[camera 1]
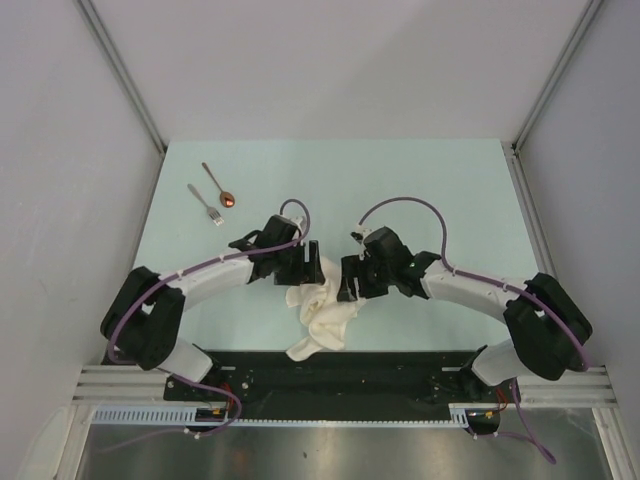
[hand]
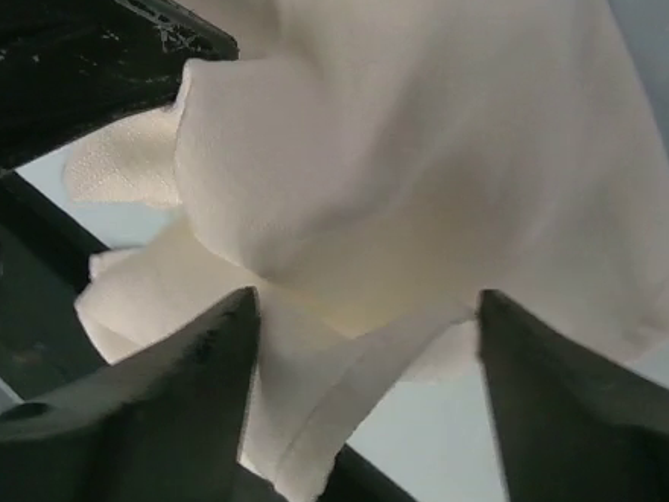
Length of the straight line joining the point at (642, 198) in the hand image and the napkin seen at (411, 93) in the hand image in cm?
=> It comes to 6.2 cm.
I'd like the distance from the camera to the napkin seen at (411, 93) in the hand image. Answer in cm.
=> It's about 13.5 cm away.
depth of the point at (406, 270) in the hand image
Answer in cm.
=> 14.7 cm from the camera.
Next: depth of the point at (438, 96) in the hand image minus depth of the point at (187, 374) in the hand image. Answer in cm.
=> By about 3.8 cm.
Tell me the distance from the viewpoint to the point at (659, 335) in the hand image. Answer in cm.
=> I'd estimate 14.6 cm.
